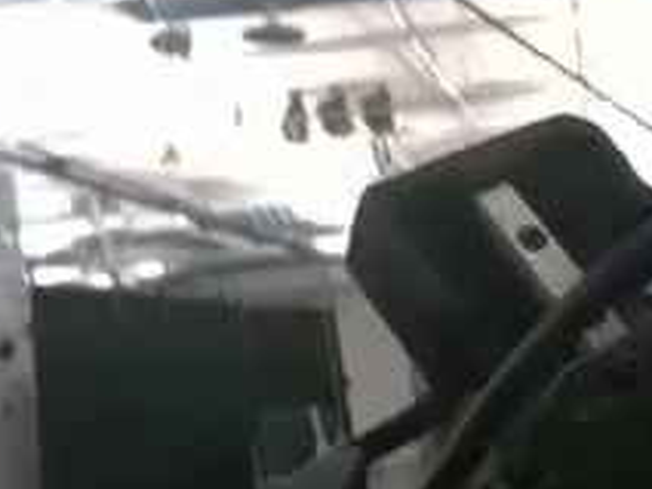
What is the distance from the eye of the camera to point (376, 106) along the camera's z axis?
16.507ft

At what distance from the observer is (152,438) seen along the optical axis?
4.154m

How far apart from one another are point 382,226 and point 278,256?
510.1cm

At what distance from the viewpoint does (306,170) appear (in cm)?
507.2

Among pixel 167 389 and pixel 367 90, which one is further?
pixel 367 90

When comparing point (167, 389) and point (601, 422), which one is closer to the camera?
point (601, 422)

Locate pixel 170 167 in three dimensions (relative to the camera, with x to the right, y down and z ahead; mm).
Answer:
(-710, -358, 5068)

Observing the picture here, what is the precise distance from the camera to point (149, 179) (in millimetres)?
5059

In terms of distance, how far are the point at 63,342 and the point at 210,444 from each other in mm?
876

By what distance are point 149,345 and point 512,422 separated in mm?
4181

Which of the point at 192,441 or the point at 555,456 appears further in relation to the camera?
the point at 192,441

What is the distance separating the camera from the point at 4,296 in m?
4.426

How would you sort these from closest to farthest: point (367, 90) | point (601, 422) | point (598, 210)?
point (601, 422), point (598, 210), point (367, 90)

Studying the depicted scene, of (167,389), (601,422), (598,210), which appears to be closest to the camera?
(601,422)

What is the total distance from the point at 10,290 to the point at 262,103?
1.432 meters

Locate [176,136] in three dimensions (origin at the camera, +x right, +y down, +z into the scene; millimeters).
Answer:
(-674, -500, 5026)

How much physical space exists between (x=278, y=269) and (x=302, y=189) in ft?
1.543

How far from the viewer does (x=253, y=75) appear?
4.946m

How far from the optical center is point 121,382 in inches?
160.93

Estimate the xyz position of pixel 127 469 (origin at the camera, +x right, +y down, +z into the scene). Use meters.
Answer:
(-0.741, 0.869, 4.016)

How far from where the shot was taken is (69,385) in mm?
3879

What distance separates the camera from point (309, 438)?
512.4 cm

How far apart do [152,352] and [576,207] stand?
163.73 inches
